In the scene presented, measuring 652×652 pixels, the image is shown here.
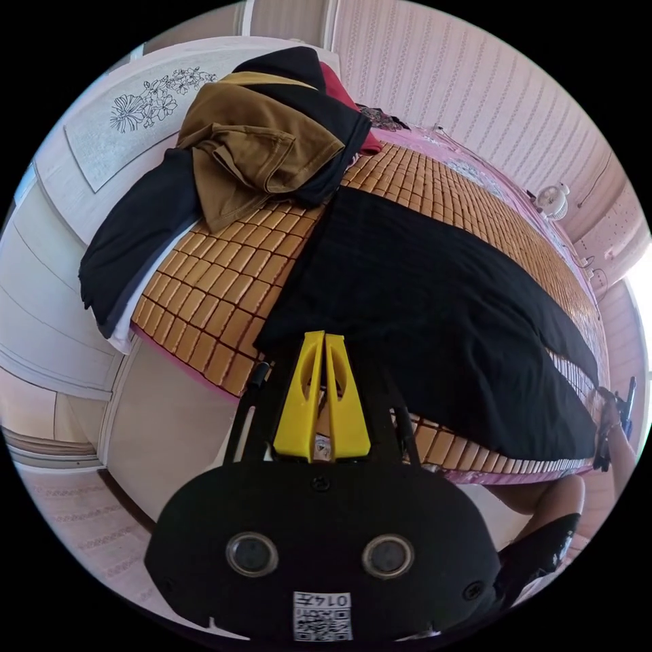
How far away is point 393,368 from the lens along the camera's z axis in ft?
0.574

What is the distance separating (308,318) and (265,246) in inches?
4.63

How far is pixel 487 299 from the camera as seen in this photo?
8.41 inches

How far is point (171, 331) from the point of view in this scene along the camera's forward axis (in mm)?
178

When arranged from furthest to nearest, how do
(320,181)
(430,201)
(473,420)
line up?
(430,201), (320,181), (473,420)

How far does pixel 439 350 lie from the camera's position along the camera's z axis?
18.1 cm

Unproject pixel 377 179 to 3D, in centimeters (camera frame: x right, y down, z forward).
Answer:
(10.3, -31.6, 31.6)

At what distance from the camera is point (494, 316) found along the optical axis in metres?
0.200

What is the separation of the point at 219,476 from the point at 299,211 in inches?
11.98

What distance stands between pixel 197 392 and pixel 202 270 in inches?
5.84

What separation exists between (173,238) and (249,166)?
149mm

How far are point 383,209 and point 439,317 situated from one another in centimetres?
19.3

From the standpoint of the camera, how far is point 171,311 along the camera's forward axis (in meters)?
0.185

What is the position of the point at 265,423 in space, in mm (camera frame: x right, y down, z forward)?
(-24, 35, 66)

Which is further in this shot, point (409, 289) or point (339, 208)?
point (339, 208)

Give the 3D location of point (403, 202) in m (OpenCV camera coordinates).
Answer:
(0.142, -0.240, 0.291)

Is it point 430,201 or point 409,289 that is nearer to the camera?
point 409,289

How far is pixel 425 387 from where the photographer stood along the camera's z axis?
0.170 meters

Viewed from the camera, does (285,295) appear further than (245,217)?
No

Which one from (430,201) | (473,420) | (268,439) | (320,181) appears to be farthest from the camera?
(430,201)

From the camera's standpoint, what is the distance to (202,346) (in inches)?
6.89

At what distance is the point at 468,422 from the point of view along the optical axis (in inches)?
6.16

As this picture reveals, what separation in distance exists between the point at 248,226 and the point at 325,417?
0.264 meters
